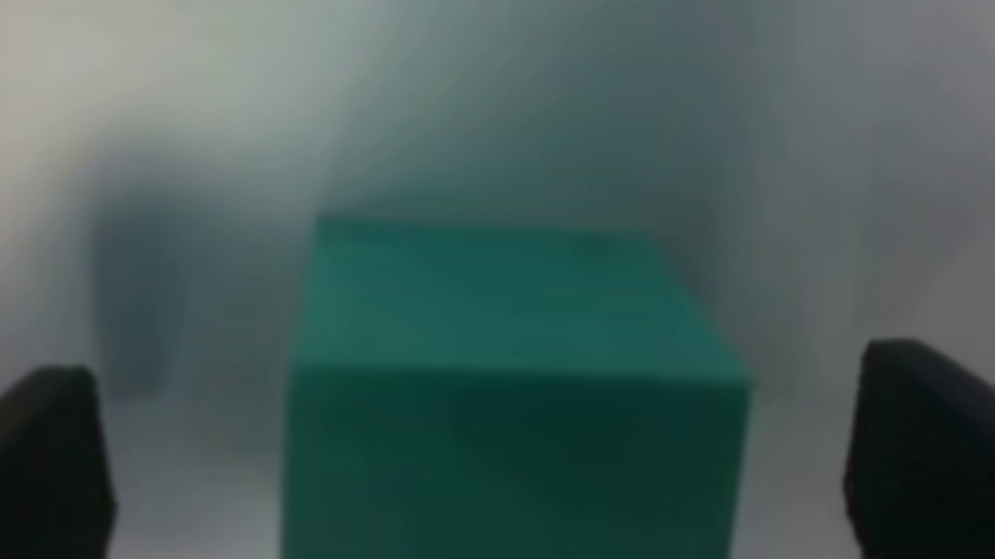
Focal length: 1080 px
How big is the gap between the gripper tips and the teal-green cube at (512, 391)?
21 millimeters
